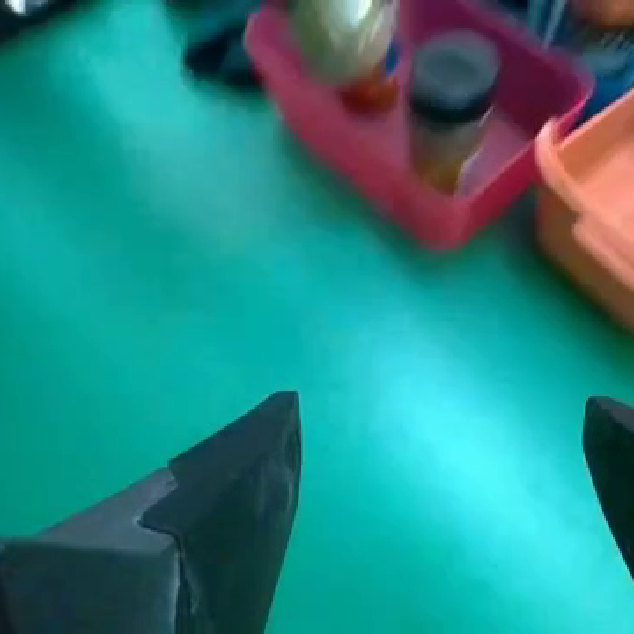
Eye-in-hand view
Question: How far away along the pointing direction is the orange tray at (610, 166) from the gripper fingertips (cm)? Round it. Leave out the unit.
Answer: 30

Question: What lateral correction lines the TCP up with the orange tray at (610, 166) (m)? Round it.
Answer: 0.13 right

